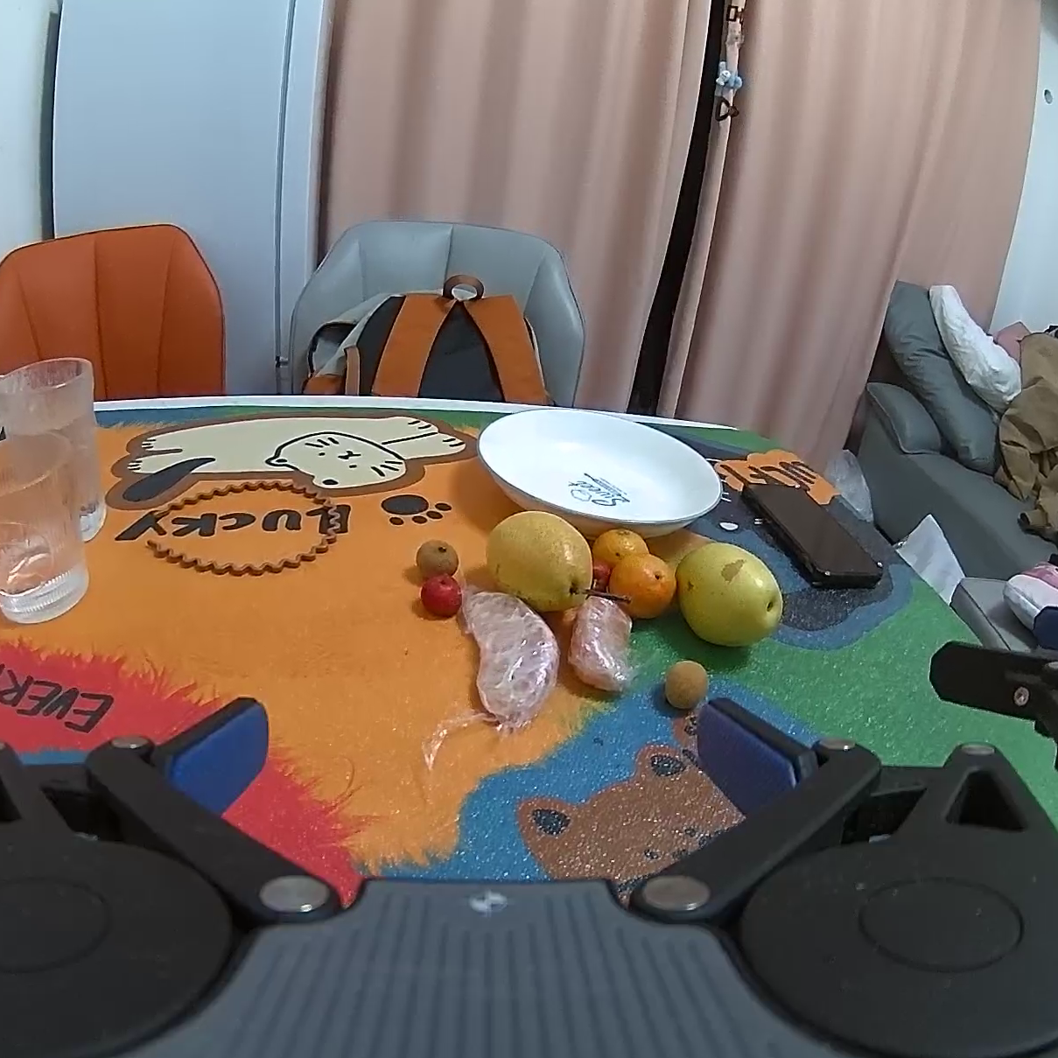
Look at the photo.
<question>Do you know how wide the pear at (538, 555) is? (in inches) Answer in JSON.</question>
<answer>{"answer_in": 2.5}</answer>
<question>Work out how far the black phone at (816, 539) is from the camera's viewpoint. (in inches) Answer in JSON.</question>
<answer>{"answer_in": 20.5}</answer>
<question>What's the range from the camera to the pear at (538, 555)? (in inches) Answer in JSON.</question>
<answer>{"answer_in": 15.1}</answer>
